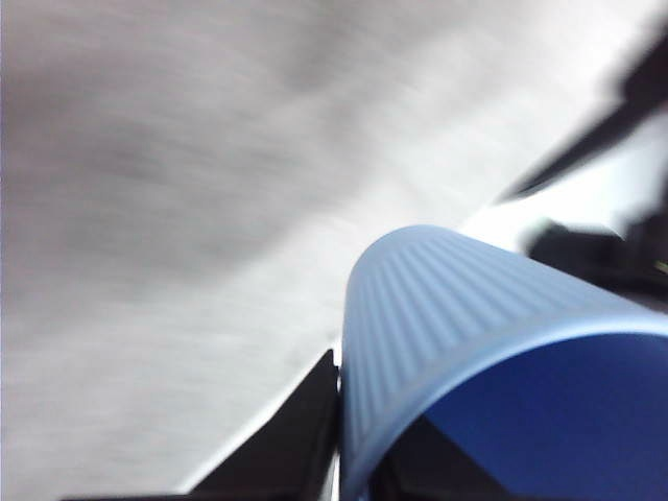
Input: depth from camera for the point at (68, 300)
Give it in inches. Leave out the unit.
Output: 7.1
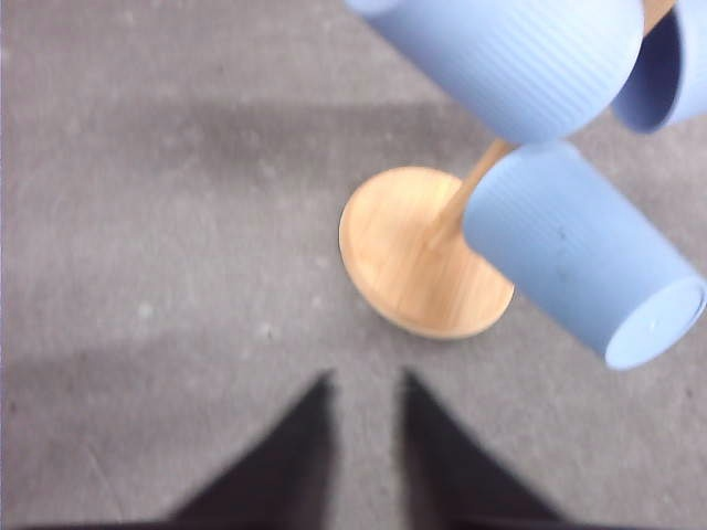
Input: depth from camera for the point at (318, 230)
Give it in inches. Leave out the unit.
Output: 15.5
